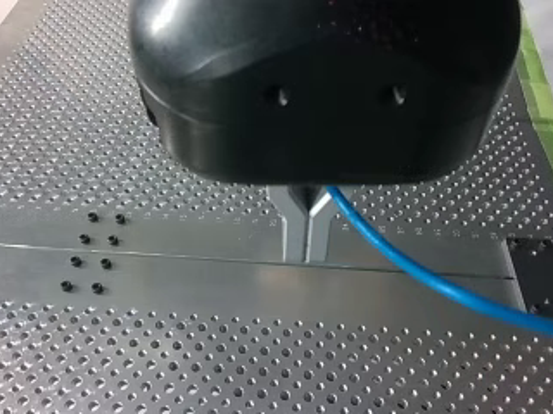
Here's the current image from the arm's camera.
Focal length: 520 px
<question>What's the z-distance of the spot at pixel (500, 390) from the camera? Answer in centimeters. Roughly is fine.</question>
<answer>46</answer>
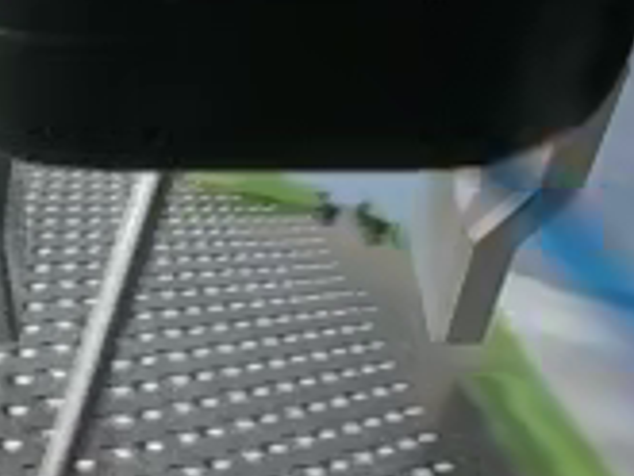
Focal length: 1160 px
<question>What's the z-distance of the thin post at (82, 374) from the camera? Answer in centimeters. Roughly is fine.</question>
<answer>24</answer>
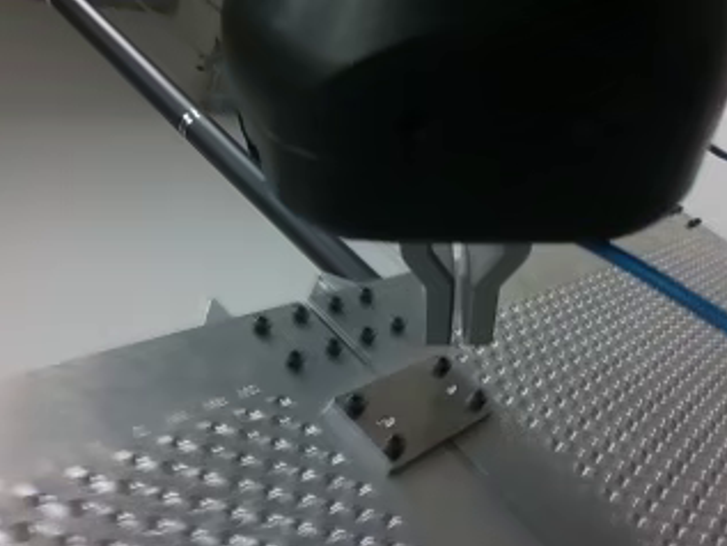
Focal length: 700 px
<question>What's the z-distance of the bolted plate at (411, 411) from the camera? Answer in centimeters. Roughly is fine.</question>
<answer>38</answer>
